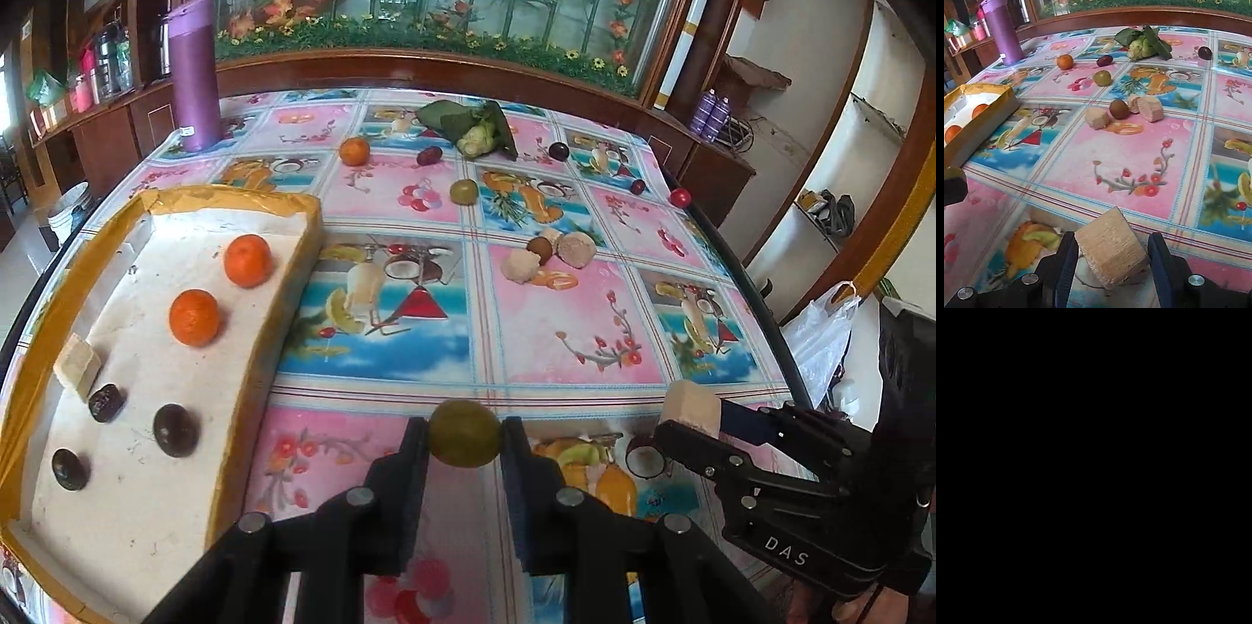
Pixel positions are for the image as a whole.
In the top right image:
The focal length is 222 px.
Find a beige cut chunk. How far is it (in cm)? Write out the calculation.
Position in the image: (1110, 252)
Opposite edges: (1092, 220), (1130, 277)
Size in the image = sqrt((1130 - 1092)^2 + (277 - 220)^2) = 69 px
True size ≈ 3.6 cm
Distance = focal length * true size / size in the image = 222 * 3.6 / 69 = 11.6 cm
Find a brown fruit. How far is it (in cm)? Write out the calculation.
Position in the image: (1119, 108)
Opposite edges: (1111, 101), (1126, 118)
Size in the image = sqrt((1126 - 1111)^2 + (118 - 101)^2) = 23 px
True size ≈ 2.5 cm
Distance = focal length * true size / size in the image = 222 * 2.5 / 23 = 24.1 cm
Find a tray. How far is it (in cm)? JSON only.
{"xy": [988, 113], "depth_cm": 25.7}
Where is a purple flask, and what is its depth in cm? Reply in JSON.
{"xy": [1003, 28], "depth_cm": 42.3}
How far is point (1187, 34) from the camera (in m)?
0.38
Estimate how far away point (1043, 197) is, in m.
0.19
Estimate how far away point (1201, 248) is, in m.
0.14
